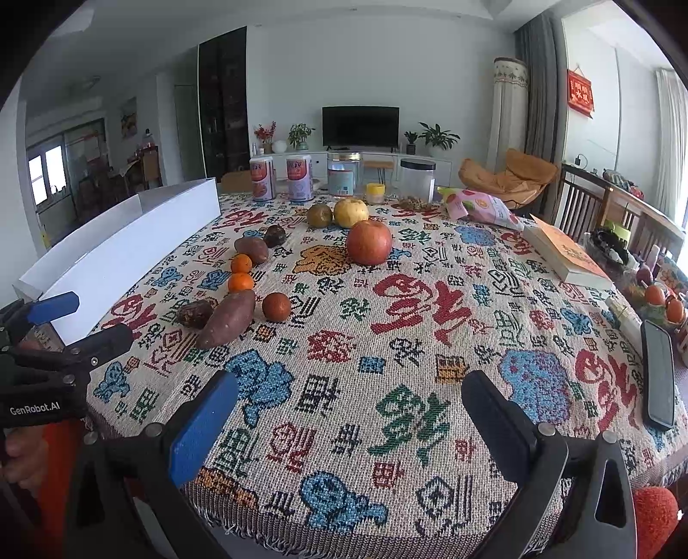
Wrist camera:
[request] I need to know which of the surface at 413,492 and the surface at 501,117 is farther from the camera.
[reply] the surface at 501,117
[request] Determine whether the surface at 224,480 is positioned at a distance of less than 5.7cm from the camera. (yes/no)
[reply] no
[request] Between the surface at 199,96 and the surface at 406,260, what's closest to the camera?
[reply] the surface at 406,260
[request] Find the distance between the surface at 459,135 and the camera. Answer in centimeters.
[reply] 230.3cm
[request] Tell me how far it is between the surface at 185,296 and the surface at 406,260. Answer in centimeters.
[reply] 32.2cm
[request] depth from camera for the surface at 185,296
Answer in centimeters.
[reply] 31.4cm
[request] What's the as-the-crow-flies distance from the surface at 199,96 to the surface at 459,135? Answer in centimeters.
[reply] 329.7cm
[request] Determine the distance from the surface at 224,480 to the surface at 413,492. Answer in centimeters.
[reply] 13.0cm
